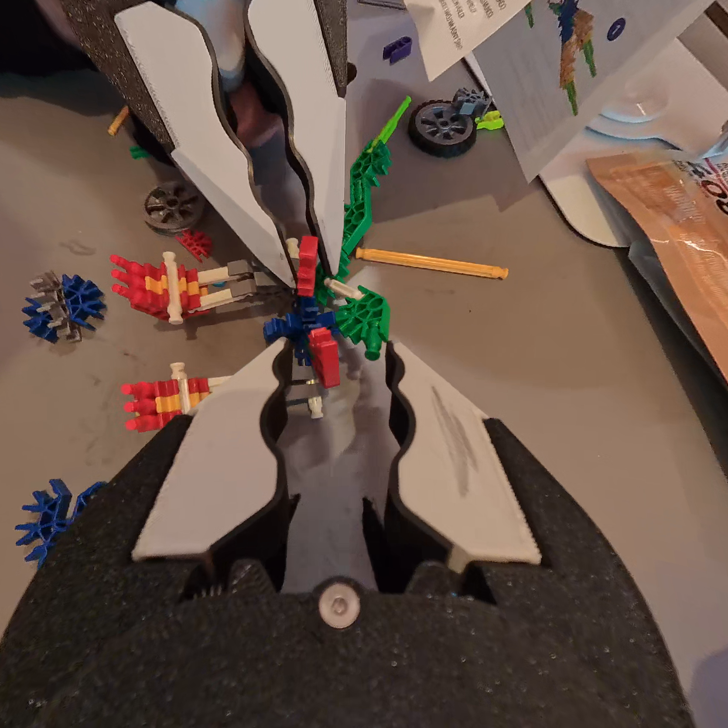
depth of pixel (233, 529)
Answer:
roughly 0.062 m
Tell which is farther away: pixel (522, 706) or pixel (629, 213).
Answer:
pixel (629, 213)
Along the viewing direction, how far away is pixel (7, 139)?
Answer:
roughly 0.220 m
